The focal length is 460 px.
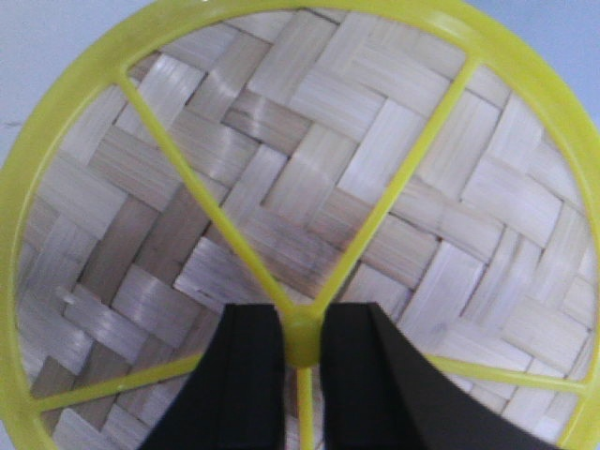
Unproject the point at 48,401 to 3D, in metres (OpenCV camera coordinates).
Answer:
(-0.071, 0.054, 0.133)

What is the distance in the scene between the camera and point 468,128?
0.450ft

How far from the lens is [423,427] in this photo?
2.81 inches

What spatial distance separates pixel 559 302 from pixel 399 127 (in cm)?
6.9

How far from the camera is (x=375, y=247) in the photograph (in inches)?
5.01

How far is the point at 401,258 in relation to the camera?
0.127m

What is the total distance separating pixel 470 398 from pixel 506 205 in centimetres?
7.2

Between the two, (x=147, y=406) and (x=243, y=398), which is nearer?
(x=243, y=398)

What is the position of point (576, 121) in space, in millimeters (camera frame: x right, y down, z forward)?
(84, -28, 140)

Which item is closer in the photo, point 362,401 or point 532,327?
point 362,401

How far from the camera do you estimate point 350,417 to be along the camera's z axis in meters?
0.081

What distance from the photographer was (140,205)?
133 millimetres

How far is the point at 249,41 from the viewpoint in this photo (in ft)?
0.466

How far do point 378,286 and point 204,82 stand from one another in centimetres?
7.9

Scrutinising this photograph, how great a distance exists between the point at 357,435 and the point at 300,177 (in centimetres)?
7.2

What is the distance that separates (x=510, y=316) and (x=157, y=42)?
0.132 metres

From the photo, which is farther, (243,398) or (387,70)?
(387,70)

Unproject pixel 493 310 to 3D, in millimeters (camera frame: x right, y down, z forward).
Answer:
(55, 27, 129)

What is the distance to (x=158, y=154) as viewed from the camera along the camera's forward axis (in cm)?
13.5

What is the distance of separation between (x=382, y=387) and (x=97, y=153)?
0.340 feet

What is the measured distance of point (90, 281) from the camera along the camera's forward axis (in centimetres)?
13.4
